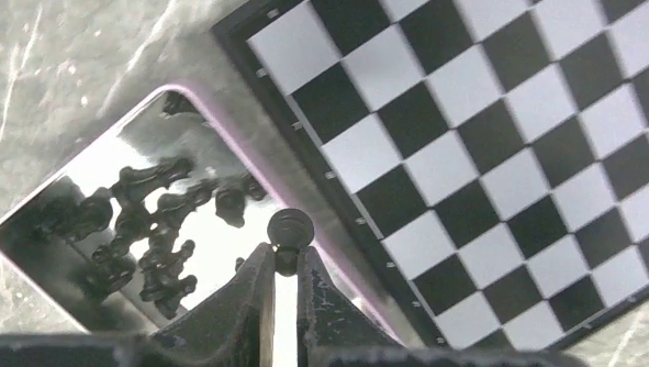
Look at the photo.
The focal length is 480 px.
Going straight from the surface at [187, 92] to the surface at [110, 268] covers 12.0 centimeters.
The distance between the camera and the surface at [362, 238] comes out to 26.7 centimeters.
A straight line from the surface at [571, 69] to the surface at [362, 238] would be 14.3 centimeters long.
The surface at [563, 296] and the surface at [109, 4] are 30.6 centimeters apart.
